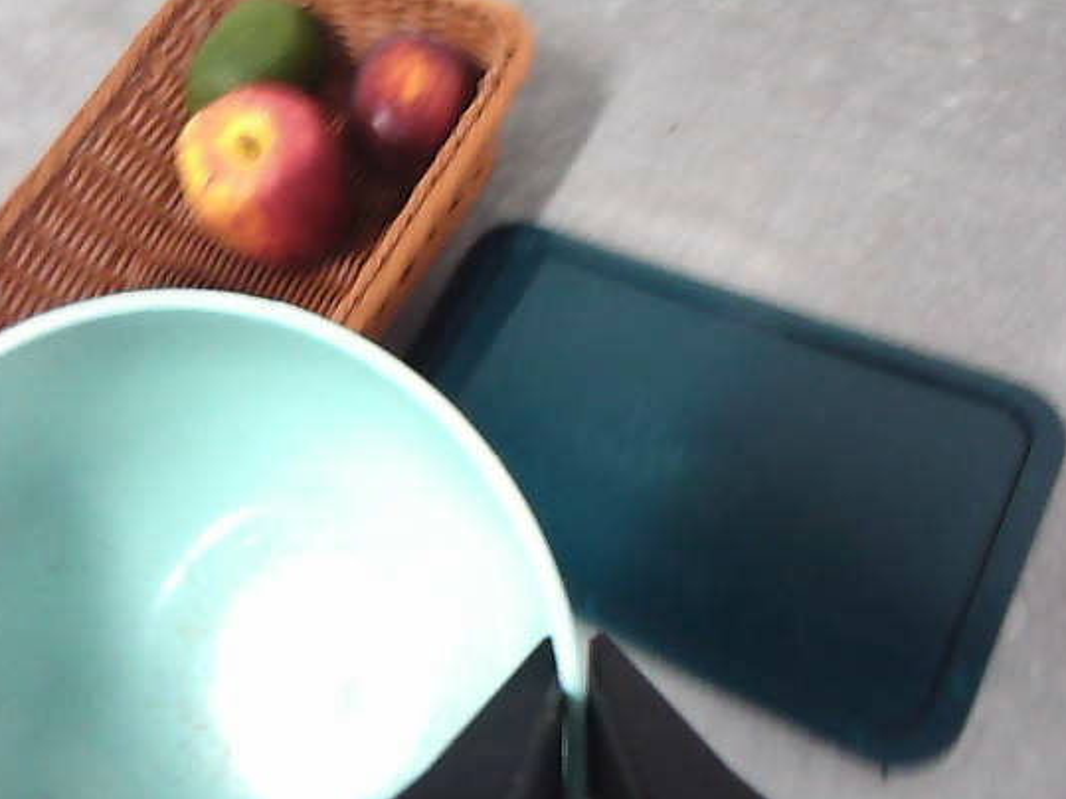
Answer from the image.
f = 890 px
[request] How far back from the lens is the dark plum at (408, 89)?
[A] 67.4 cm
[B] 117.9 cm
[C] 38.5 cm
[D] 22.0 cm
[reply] C
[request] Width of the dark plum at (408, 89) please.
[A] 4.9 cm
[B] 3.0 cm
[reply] A
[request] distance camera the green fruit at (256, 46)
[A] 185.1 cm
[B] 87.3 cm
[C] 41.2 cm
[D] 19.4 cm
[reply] C
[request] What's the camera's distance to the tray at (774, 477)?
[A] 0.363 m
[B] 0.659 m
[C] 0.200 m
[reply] A
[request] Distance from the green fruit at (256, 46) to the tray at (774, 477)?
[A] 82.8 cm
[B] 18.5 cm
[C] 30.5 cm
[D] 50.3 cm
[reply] C
